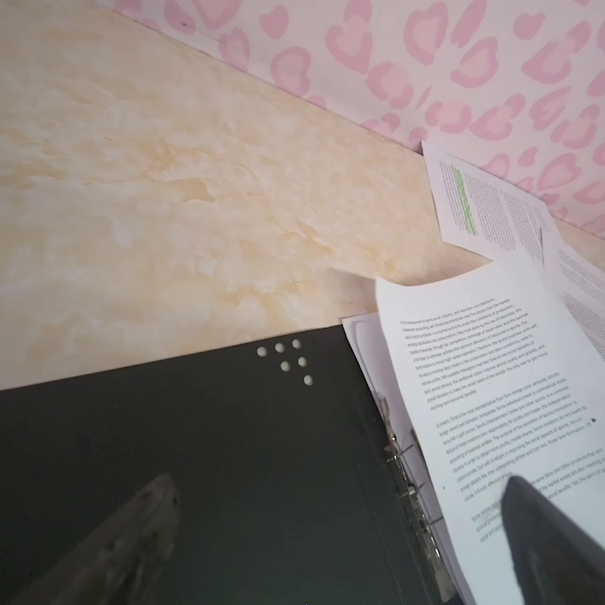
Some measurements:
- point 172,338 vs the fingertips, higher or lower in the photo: higher
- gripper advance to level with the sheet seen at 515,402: 17.2 centimetres
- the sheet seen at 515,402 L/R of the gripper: right
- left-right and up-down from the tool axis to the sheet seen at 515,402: 16.4 centimetres to the right and 12.5 centimetres down
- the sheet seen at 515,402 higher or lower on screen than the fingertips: higher
